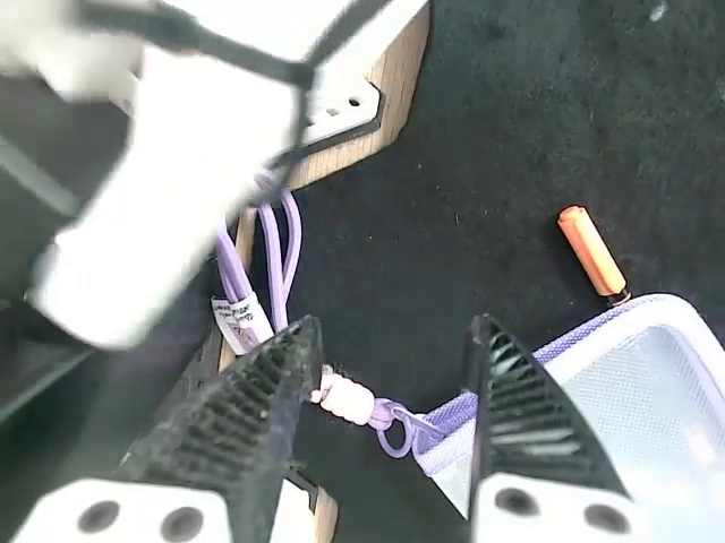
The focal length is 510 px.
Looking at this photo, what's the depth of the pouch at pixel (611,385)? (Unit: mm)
Roughly 234 millimeters from the viewpoint.

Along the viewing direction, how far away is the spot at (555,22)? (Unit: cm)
Close to 21 centimeters.

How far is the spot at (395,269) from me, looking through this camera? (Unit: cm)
Maybe 22 centimeters.

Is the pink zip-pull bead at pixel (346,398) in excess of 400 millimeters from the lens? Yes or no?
no

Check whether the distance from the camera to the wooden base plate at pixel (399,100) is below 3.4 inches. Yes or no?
no

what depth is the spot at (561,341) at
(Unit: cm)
Close to 22 centimeters.

